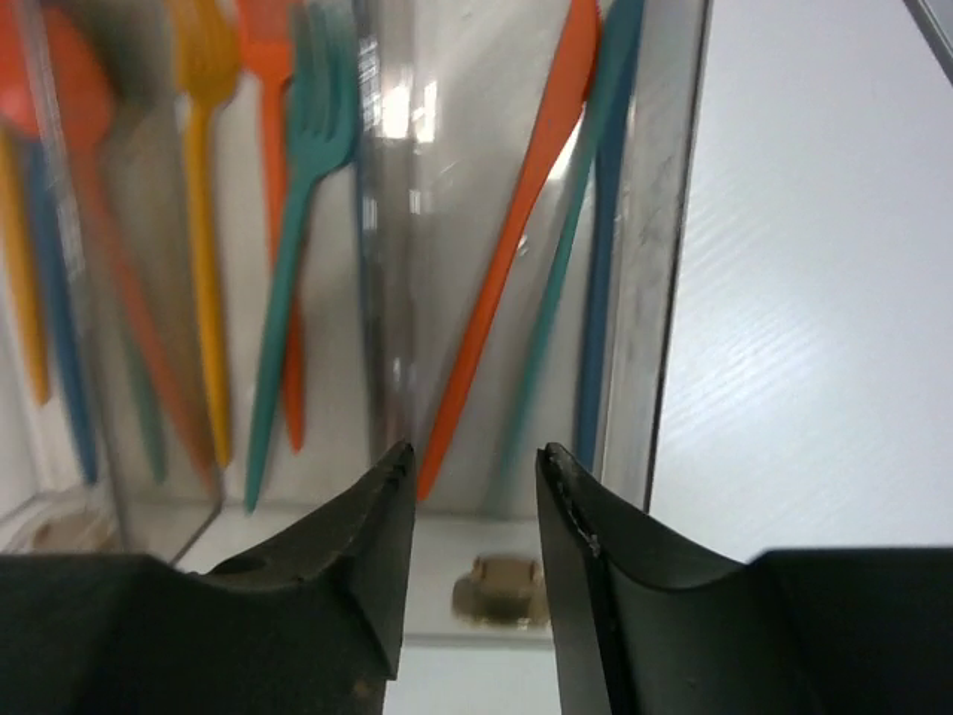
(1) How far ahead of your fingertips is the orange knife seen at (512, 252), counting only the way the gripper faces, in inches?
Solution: 3.2 in.
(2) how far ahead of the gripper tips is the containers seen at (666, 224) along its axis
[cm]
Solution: Still 8.7 cm.
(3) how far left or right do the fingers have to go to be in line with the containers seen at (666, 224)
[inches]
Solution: Just about 2.6 in right.
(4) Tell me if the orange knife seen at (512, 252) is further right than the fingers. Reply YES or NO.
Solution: YES
